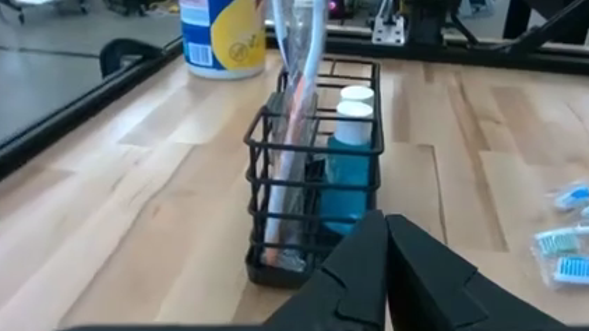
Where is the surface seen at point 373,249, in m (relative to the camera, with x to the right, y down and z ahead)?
(0.015, 0.016, 0.083)

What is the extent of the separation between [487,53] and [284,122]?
0.422 meters

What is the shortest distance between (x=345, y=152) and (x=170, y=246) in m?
0.126

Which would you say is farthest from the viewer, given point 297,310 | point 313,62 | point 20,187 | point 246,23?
point 246,23

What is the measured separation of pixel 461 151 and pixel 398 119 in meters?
0.072

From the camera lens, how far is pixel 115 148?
34.8cm

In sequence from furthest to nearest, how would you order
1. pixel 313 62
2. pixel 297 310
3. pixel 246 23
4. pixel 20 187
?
pixel 246 23 > pixel 20 187 > pixel 313 62 > pixel 297 310

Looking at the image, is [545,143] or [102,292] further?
[545,143]

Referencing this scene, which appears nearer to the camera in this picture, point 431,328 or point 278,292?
point 431,328

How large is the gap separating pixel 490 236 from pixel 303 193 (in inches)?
4.85

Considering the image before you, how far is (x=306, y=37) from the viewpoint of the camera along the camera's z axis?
21.1cm

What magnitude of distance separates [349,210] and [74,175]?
200 mm

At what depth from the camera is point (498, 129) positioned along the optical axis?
382mm

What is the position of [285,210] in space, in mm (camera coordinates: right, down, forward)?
(-3, 20, 207)

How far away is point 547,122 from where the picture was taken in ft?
1.294

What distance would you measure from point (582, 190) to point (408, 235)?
0.272 m

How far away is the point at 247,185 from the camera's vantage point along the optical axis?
303mm

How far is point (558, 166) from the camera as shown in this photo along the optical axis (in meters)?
0.324

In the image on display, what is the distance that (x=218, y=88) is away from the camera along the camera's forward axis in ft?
1.499

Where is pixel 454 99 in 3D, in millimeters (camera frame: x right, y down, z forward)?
(162, -66, 440)

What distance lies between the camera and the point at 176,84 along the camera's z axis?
0.462 metres

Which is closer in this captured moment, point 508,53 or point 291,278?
point 291,278

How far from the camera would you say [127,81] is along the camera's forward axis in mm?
448
